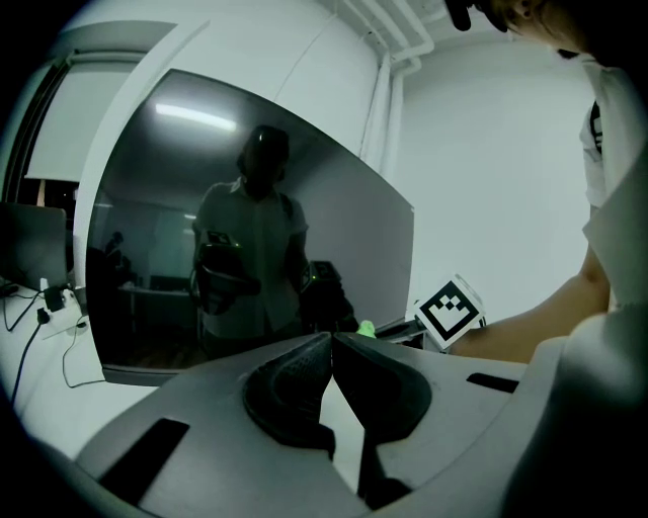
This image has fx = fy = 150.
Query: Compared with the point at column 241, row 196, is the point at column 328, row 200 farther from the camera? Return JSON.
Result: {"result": true}
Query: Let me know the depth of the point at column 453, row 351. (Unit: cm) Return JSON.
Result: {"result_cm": 14.1}
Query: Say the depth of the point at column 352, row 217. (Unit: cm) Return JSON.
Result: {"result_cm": 25.4}
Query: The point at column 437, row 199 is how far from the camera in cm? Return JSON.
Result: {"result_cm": 74.8}
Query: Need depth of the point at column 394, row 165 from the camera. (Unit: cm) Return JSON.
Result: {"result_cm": 86.3}
